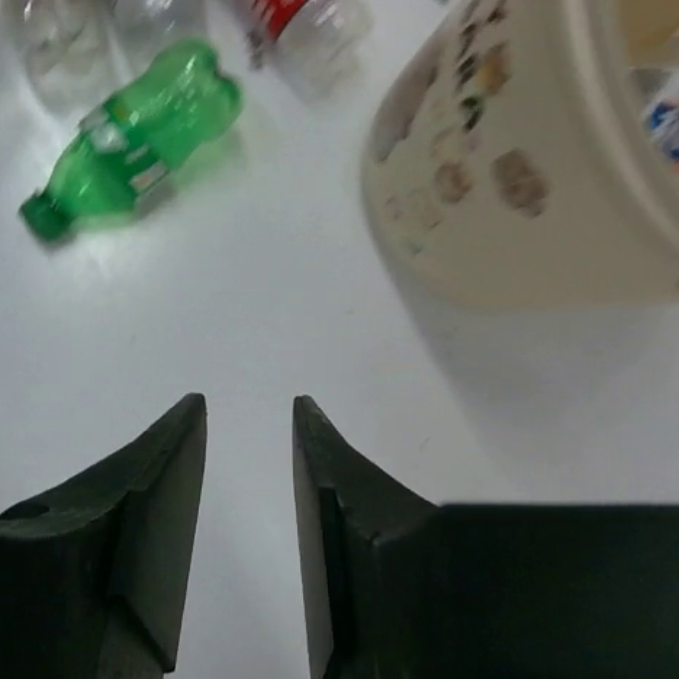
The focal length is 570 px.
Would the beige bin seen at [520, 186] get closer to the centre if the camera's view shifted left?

no

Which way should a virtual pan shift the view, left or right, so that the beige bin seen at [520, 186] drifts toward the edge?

left

